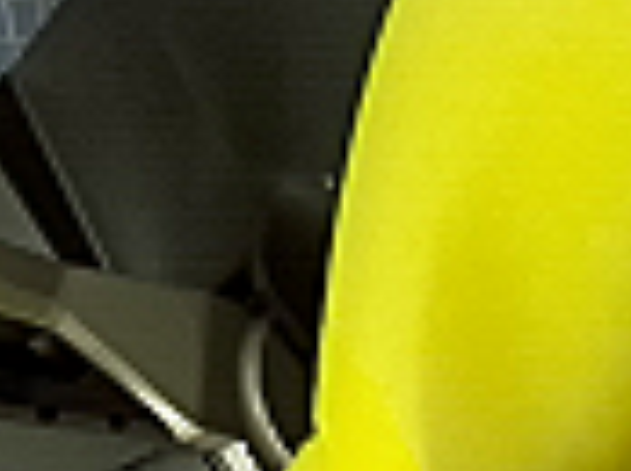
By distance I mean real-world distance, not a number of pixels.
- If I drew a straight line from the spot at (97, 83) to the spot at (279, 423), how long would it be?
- around 29.3cm
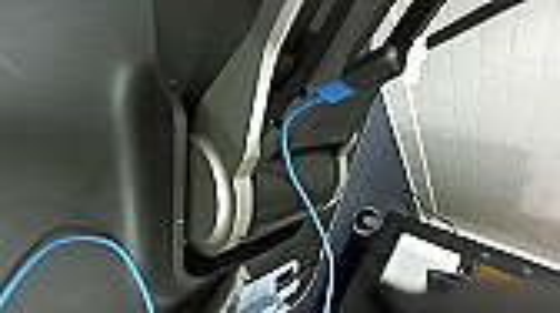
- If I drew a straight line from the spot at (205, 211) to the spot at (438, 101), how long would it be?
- around 110.2cm
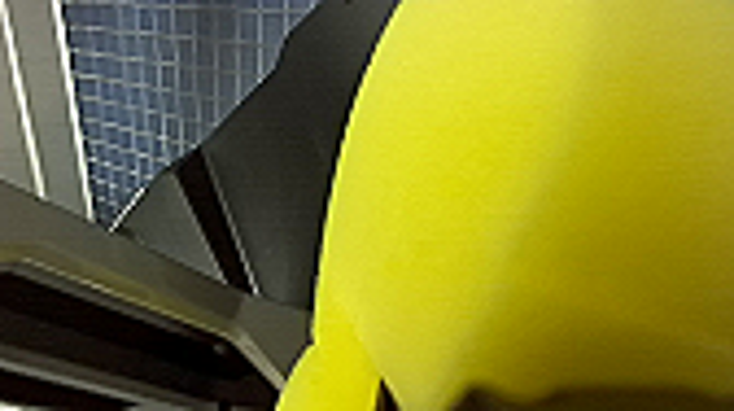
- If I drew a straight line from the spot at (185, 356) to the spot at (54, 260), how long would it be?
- around 10.3cm
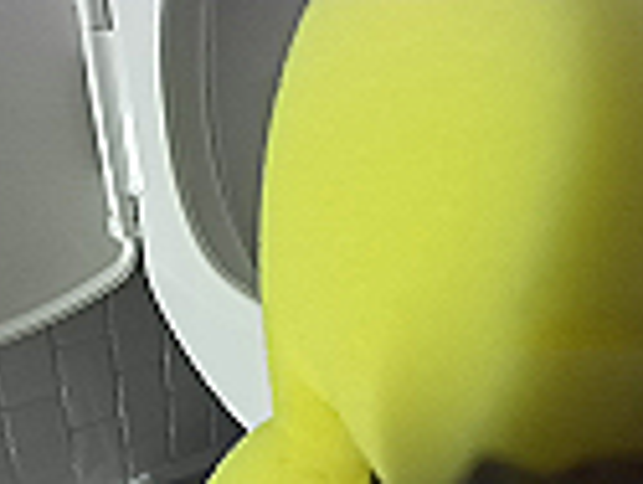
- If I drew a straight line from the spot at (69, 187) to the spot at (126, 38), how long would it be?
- around 13.0cm
